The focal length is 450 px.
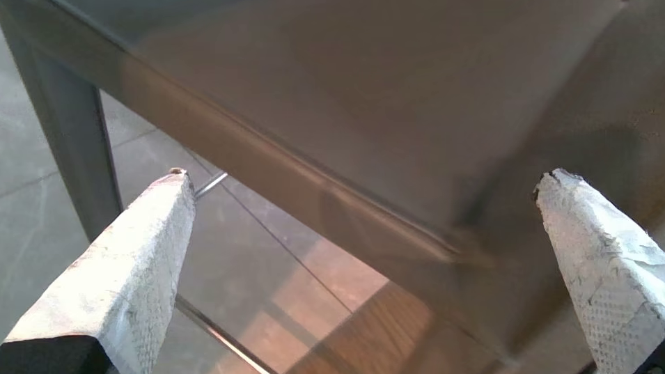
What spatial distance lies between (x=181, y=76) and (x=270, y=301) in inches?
23.07

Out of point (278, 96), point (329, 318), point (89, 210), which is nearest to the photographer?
point (278, 96)

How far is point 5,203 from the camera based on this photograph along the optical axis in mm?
843

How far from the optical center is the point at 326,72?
0.285 meters

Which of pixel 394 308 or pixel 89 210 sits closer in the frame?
pixel 89 210

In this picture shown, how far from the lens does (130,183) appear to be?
0.928 m

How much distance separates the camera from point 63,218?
2.749 feet

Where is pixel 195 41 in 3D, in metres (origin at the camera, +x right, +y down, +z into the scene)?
(-0.086, -0.091, 0.285)

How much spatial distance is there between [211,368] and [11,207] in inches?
20.07

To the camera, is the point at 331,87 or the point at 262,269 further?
the point at 262,269

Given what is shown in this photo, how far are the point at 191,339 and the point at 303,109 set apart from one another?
1.907ft

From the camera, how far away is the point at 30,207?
2.770 feet

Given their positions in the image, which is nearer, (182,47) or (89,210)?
(182,47)

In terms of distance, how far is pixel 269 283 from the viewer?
810 mm

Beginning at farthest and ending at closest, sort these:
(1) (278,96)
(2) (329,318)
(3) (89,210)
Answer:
1. (2) (329,318)
2. (3) (89,210)
3. (1) (278,96)

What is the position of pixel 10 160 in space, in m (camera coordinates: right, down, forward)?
(-0.667, -0.055, 0.918)

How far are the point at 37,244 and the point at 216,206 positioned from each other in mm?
325

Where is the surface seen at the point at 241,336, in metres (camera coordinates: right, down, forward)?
(-0.150, 0.249, 0.733)

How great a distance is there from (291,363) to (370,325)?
0.158 meters

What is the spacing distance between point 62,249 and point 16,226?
0.107m

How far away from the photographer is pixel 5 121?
3.254 ft

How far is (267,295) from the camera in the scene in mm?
791

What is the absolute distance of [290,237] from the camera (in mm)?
893
